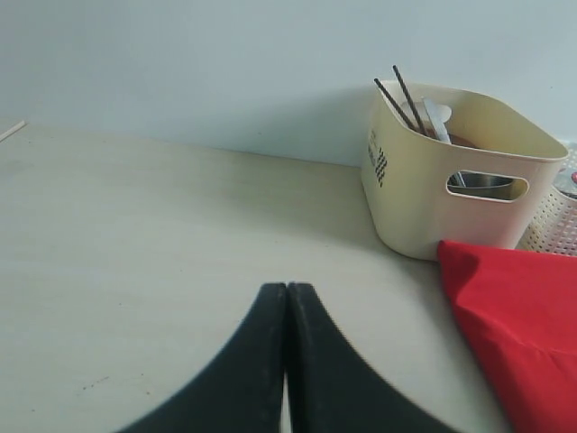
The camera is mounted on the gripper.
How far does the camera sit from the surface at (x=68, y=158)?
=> ~0.599 meters
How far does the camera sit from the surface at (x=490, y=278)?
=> ~0.447 meters
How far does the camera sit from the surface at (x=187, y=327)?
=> ~0.371 meters
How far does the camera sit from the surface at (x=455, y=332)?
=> ~0.407 meters
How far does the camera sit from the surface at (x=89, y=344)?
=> ~0.343 meters
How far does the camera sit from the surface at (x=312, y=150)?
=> ~0.692 meters
